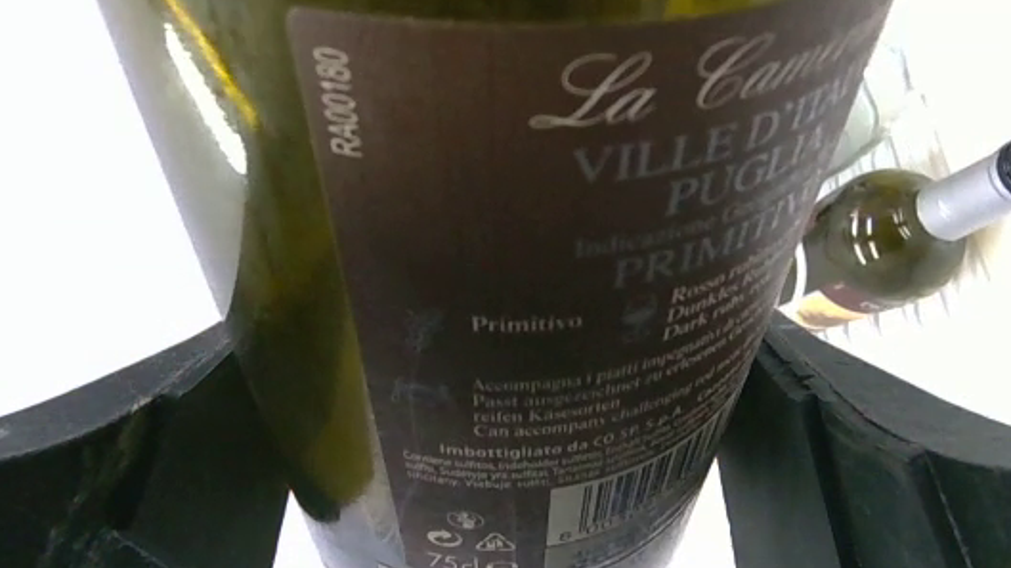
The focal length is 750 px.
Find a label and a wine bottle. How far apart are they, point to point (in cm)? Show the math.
Label: at (570, 205), depth ≈ 5.9 cm
Wine bottle: at (883, 243), depth ≈ 38.7 cm
Offset in the image plane ≈ 17.4 cm
Depth offset = 38.7 − 5.9 = 32.8 cm
Straight-line distance = √(offset in the image plane² + depth offset²) = √(17.4² + 32.8²) = 37.1 cm
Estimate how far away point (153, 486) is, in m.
0.084
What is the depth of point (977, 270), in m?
0.408
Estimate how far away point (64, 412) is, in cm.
8.4
